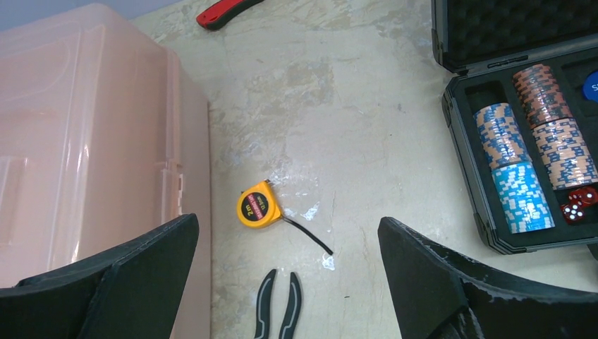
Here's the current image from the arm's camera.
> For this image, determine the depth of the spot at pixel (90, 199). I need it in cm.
26.0 cm
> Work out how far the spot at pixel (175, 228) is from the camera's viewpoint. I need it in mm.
121 mm
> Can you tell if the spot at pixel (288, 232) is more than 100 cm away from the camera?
no
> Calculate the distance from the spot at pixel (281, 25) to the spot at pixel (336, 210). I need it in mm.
325 mm
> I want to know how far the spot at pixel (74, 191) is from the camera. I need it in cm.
25.6 cm
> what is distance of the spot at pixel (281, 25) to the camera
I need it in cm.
51.1 cm
